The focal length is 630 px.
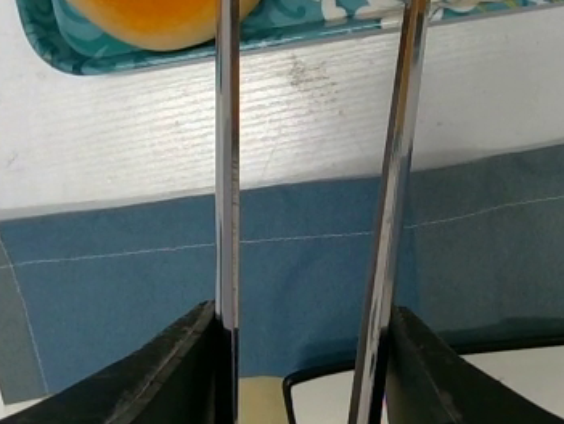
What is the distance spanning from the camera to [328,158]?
25.6 centimetres

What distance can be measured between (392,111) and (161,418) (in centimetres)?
17.8

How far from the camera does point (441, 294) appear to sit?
0.251 meters

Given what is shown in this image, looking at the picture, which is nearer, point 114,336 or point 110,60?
point 110,60

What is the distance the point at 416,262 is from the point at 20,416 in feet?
0.620

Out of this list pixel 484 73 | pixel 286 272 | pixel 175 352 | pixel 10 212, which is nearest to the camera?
pixel 175 352

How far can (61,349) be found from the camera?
287 mm

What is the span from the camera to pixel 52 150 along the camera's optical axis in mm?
275

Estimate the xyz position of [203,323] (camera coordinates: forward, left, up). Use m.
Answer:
(0.130, 0.016, -0.023)

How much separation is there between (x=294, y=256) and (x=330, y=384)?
0.178 ft

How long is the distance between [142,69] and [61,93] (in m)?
0.037

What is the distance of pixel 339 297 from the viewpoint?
25.9 cm

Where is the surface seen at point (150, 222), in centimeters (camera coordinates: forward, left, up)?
(27.1, 5.5, -0.5)

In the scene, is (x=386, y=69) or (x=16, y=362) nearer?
(x=386, y=69)

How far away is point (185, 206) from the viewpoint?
267mm

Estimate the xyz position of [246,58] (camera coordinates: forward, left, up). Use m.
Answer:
(0.255, 0.014, 0.061)

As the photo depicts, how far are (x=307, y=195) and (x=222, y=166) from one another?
0.037 metres

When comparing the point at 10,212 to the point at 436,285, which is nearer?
the point at 436,285

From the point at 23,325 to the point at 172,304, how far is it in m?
0.071

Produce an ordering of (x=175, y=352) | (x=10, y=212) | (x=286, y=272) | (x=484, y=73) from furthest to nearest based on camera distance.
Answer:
(x=10, y=212) → (x=286, y=272) → (x=484, y=73) → (x=175, y=352)

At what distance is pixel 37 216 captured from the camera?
282 millimetres

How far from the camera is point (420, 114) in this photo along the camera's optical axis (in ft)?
0.808

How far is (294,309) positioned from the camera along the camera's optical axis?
264mm
